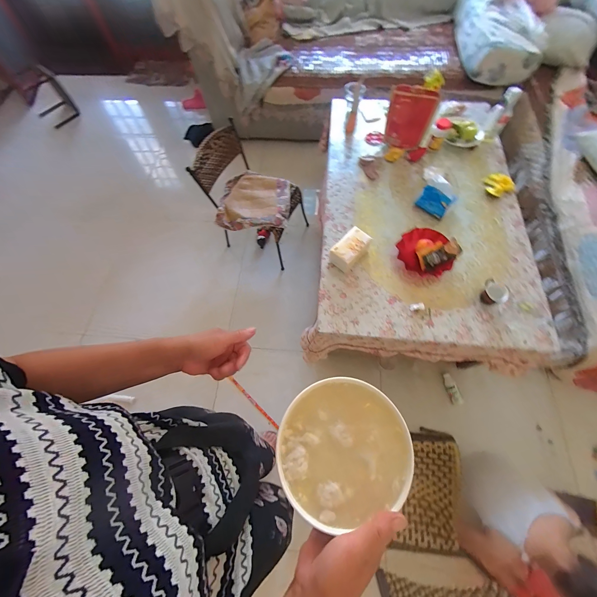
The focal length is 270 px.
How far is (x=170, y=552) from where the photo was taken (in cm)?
23.5

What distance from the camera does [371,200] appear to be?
3.930ft

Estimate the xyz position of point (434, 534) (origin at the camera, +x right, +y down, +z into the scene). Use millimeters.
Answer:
(439, 760, 882)

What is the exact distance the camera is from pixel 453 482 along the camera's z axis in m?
0.950

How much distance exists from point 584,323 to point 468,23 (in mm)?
1857

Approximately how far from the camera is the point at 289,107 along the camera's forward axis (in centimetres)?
174.8

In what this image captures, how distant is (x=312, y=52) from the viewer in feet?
5.825

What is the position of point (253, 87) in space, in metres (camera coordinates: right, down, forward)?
(-0.271, -1.257, 1.632)

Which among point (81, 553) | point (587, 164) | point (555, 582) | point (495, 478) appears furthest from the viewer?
point (587, 164)

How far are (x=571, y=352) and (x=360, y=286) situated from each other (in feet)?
3.129

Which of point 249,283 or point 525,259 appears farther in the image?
point 249,283

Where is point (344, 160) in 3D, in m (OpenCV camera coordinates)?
(0.230, -0.692, 1.371)

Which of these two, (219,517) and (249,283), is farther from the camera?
(249,283)

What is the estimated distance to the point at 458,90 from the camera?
5.275ft

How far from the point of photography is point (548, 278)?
1308 millimetres

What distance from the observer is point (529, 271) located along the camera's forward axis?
3.354 ft

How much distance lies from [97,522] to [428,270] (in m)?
1.068

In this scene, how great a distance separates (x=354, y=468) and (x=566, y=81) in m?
2.403

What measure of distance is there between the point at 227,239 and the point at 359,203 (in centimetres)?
86.3

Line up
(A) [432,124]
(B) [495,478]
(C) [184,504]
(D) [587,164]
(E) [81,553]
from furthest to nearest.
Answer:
(D) [587,164] > (A) [432,124] > (B) [495,478] > (C) [184,504] > (E) [81,553]

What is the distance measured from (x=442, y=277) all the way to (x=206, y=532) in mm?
1035

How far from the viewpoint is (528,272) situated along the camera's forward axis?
1017 mm

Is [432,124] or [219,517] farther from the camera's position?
[432,124]
